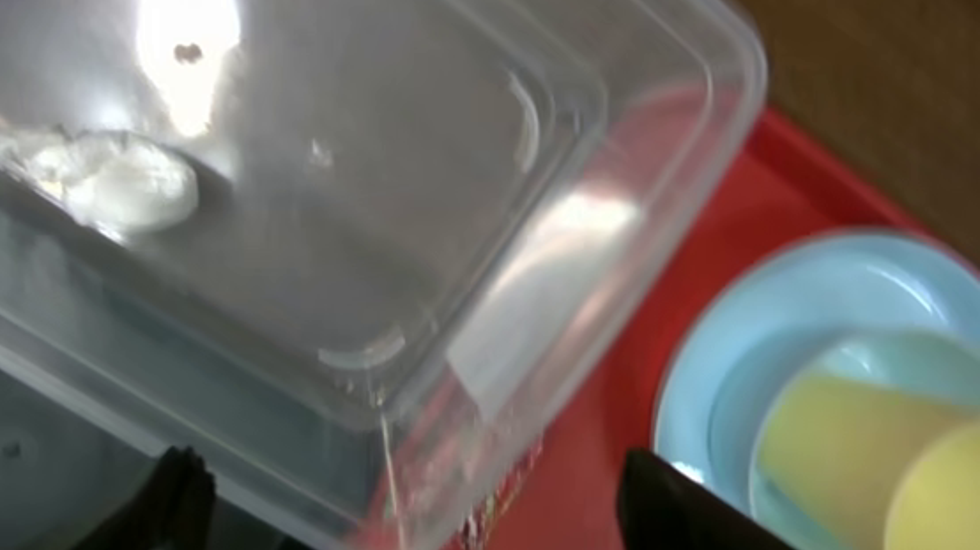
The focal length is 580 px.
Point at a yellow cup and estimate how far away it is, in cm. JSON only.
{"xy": [848, 432], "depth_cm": 21.7}
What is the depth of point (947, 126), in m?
0.274
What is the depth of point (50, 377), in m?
0.146
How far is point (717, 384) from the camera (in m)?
0.270
